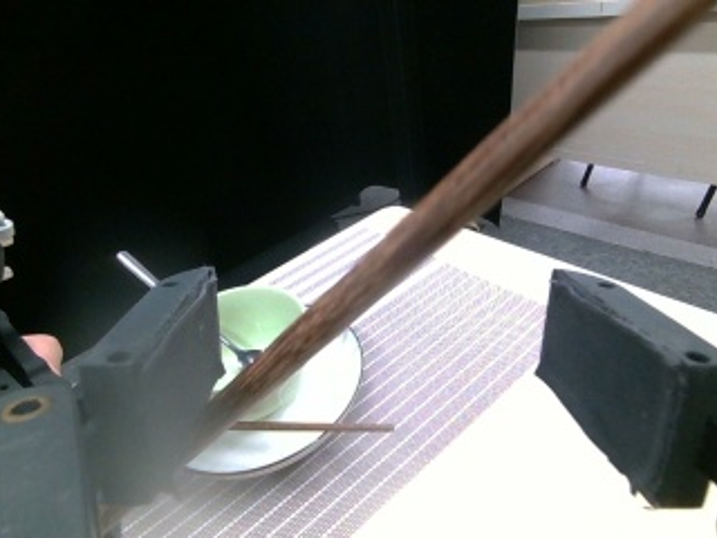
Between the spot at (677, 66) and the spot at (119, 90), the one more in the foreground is the spot at (119, 90).
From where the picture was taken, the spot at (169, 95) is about 120 cm away.
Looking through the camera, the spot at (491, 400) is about 37 cm away.
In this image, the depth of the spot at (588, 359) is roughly 8 cm.
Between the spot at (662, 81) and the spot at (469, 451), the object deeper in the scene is the spot at (662, 81).
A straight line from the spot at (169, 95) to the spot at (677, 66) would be 130 cm long.
